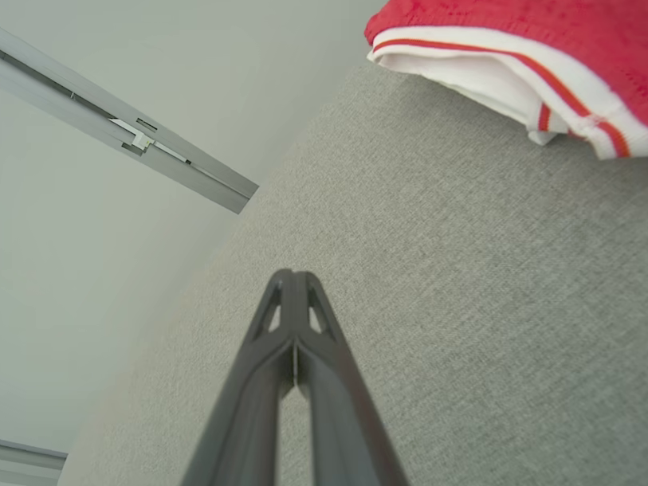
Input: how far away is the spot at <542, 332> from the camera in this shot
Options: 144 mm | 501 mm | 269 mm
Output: 144 mm
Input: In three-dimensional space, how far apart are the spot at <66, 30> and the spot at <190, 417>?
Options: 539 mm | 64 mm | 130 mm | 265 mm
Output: 539 mm
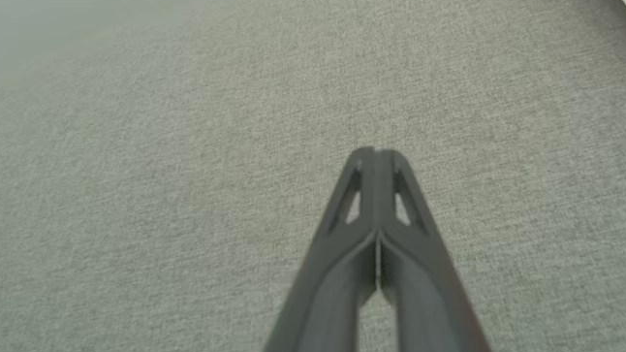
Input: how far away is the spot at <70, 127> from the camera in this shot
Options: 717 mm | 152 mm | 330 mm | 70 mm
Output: 330 mm
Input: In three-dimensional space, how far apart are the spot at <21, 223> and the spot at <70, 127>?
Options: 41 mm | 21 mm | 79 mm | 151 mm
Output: 79 mm
